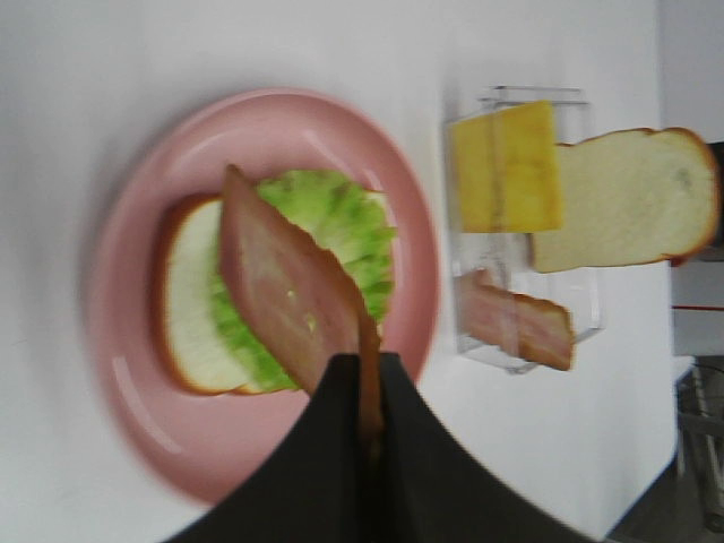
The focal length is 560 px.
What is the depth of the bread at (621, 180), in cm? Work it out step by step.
Actual span ≈ 9.9 cm
Opposite edges: (617, 132), (629, 263)
Apparent span = √((629 − 617)² + (263 − 132)²) = 132 px
Distance from the camera = focal length × actual span ÷ apparent span = 560 × 9.9 ÷ 132 = 42.0 cm
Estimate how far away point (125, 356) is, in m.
0.247
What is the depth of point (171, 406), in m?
0.264
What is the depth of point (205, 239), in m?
0.256
